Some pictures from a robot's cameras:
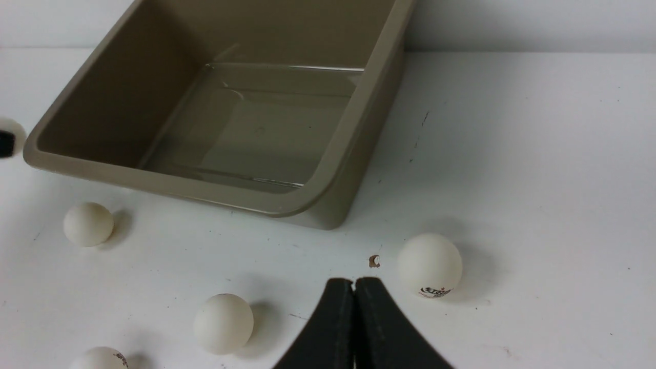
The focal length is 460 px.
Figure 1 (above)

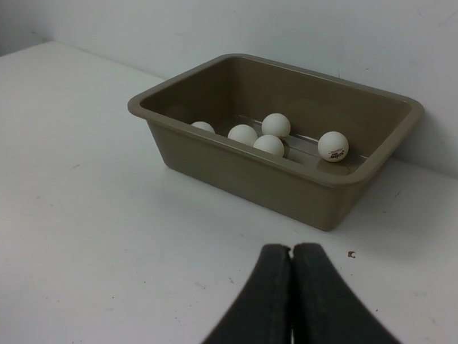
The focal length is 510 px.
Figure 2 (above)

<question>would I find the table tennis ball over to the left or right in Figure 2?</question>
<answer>right</answer>
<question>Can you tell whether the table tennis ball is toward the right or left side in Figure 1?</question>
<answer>right</answer>
